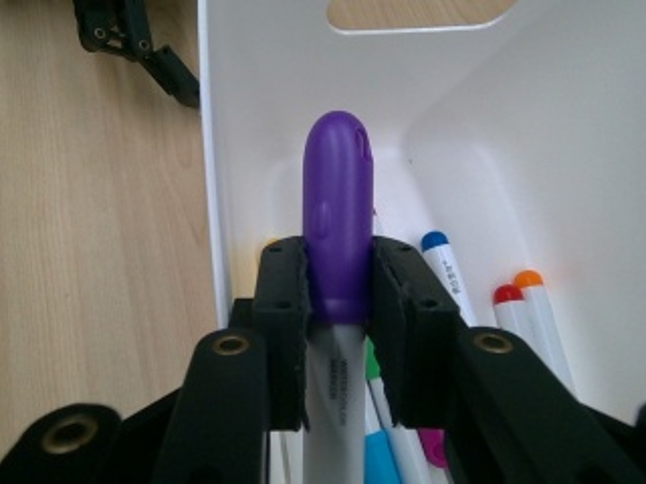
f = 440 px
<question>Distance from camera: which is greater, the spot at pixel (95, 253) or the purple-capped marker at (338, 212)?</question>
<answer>spot at pixel (95, 253)</answer>
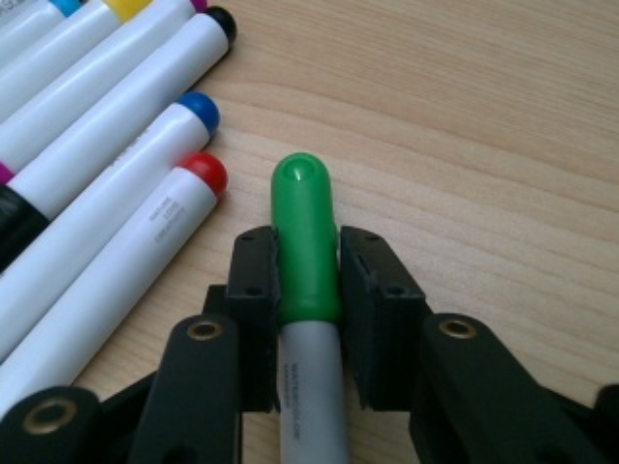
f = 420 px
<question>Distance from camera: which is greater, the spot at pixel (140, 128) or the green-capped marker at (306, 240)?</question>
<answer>spot at pixel (140, 128)</answer>
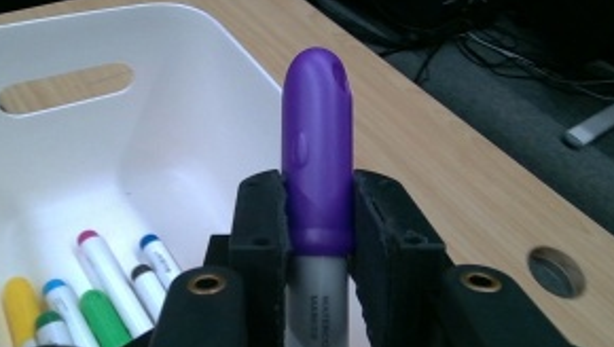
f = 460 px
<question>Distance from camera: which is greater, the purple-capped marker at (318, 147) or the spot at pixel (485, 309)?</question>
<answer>purple-capped marker at (318, 147)</answer>
